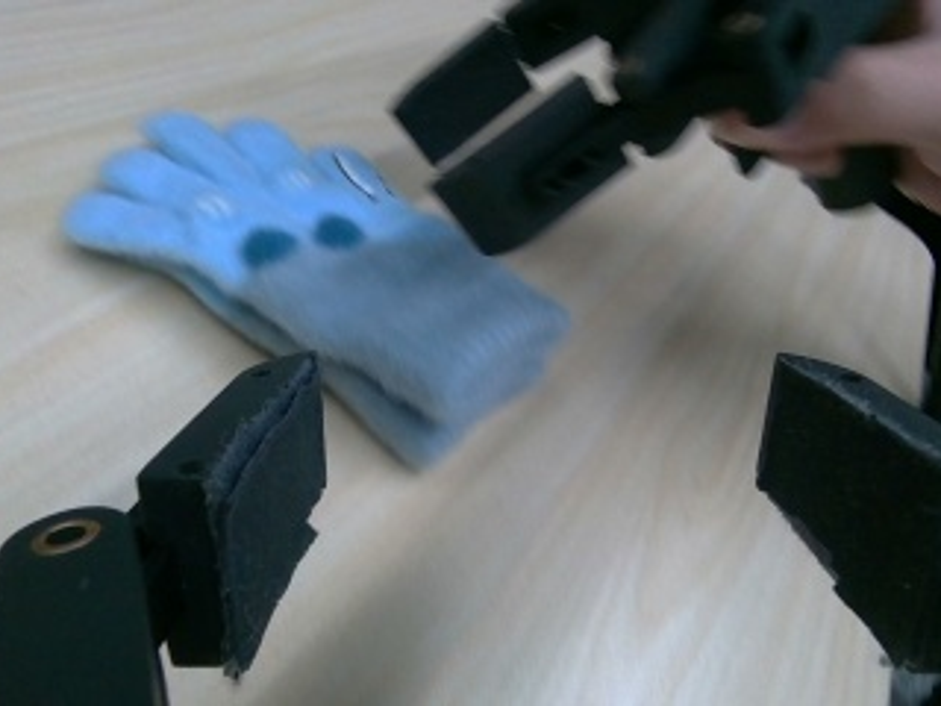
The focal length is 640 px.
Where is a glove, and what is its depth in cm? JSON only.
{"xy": [351, 295], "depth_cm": 16.0}
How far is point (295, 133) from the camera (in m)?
0.234
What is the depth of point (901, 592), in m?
0.074
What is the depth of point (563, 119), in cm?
13.3
